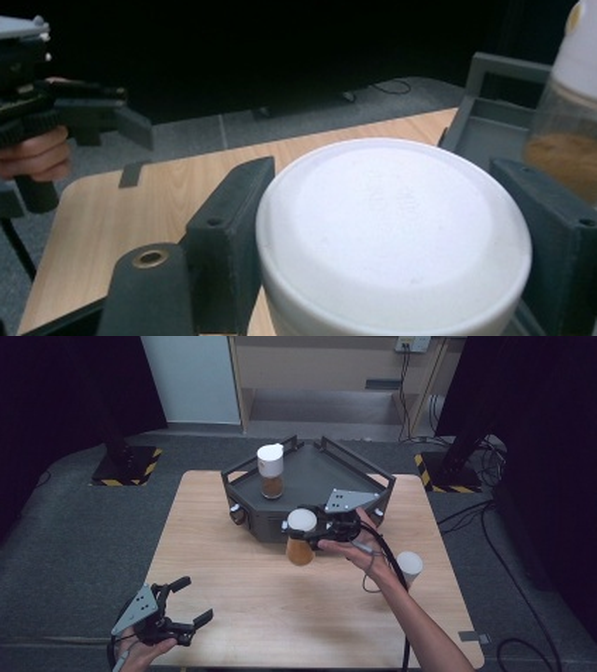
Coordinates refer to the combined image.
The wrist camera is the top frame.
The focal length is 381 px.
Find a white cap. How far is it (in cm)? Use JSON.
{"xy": [394, 237], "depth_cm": 7.8}
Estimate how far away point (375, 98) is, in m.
1.878
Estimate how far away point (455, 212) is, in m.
0.084
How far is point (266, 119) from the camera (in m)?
1.702
